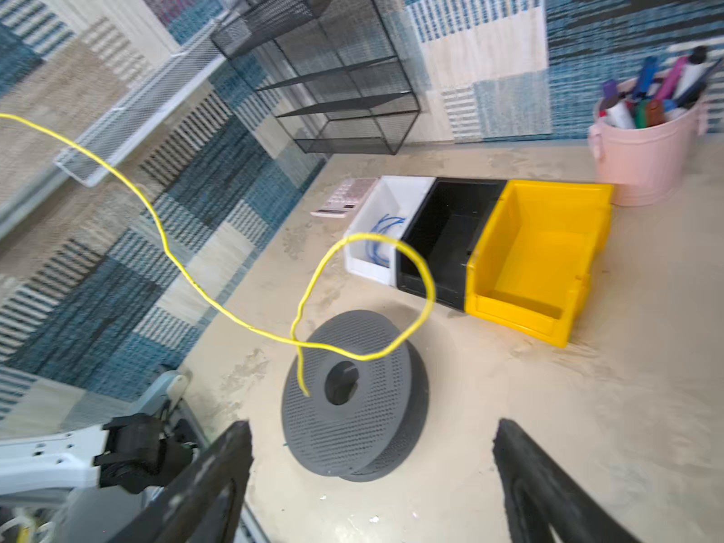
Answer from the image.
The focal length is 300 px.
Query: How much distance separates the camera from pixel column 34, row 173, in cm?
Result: 58.1 centimetres or so.
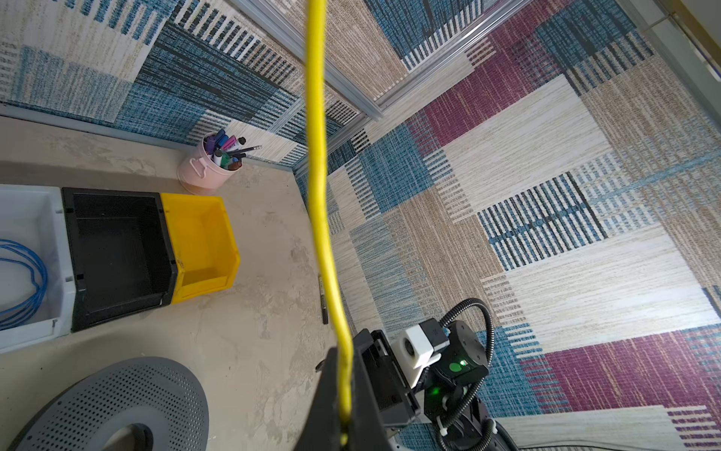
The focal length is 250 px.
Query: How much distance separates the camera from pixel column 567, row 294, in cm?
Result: 60.0 centimetres or so.
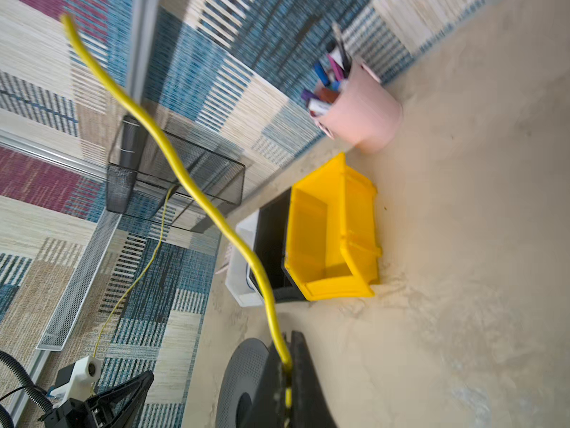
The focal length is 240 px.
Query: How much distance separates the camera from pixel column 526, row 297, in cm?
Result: 20.4 centimetres or so.
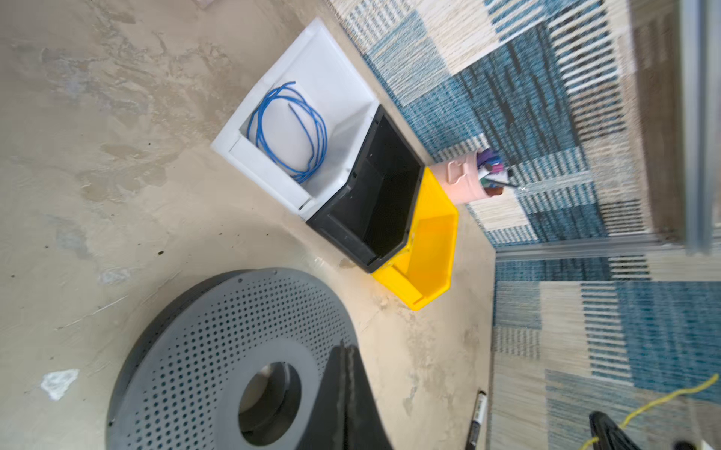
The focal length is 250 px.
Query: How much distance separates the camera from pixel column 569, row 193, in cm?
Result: 58.9 centimetres or so.
